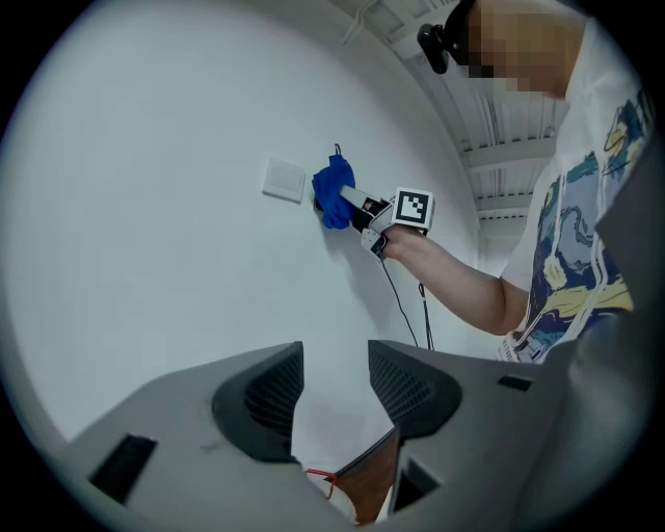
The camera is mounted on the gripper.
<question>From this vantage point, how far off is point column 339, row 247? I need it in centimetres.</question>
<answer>I'd say 40.4 cm.</answer>
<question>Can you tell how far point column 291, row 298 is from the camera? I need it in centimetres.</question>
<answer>About 32.9 cm from the camera.</answer>
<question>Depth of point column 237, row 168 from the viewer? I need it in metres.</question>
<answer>Somewhere near 0.247 m.</answer>
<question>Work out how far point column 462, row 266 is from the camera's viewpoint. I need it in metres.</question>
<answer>Estimated at 0.249 m.</answer>
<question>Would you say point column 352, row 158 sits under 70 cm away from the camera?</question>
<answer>Yes.</answer>
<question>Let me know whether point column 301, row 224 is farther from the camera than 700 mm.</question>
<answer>No.</answer>
